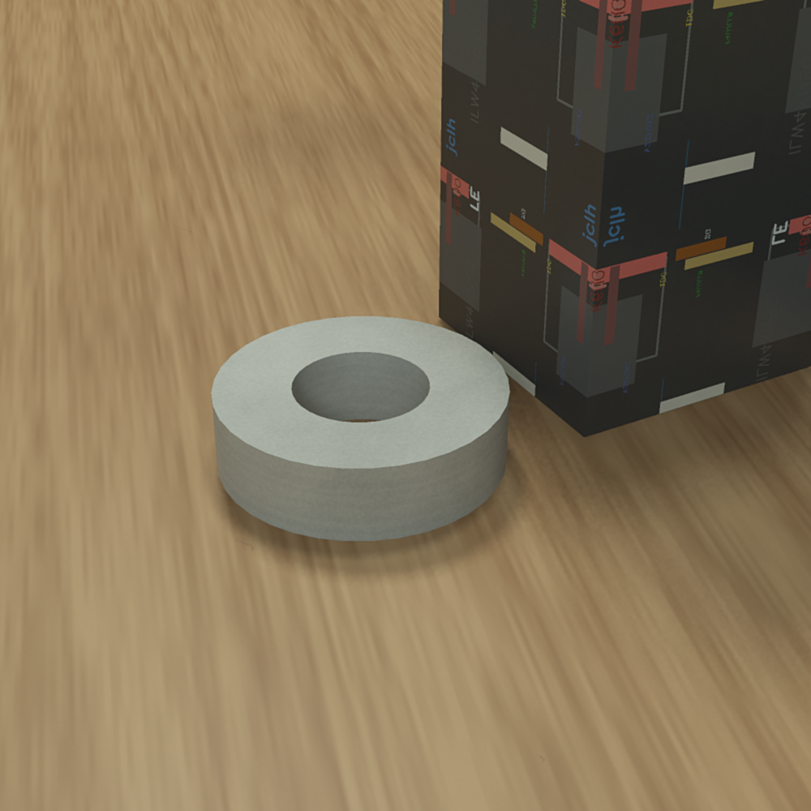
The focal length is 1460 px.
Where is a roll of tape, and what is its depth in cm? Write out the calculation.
Pixel: (361, 461)
Edge pixels: (214, 428), (508, 428)
Apparent size = 508 - 214 = 294 px
True size ≈ 6.6 cm
Depth = focal length * true size / apparent size = 1460 * 6.6 / 294 = 32.8 cm
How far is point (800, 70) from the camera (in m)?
0.331
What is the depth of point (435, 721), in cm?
27.0
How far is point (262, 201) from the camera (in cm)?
47.5
